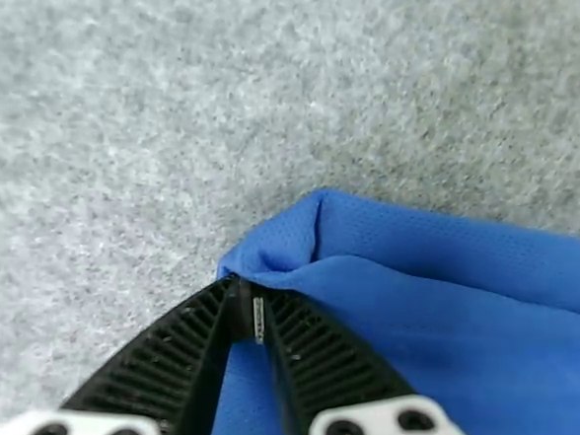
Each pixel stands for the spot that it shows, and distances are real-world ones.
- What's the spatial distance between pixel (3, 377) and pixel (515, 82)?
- I get 15.6 centimetres.
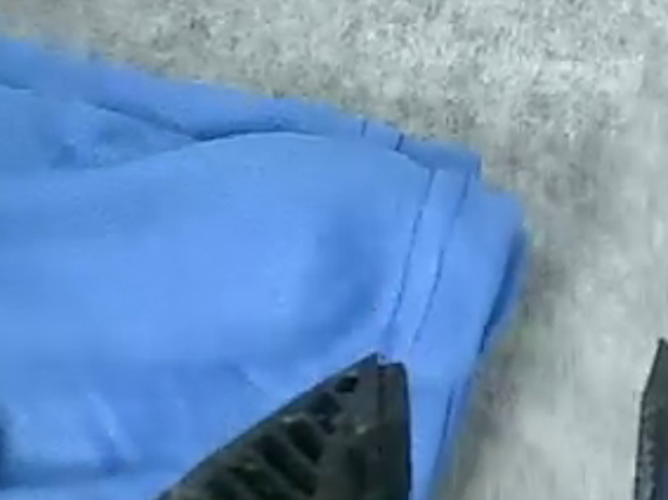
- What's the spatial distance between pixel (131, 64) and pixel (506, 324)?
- I get 8.8 centimetres.
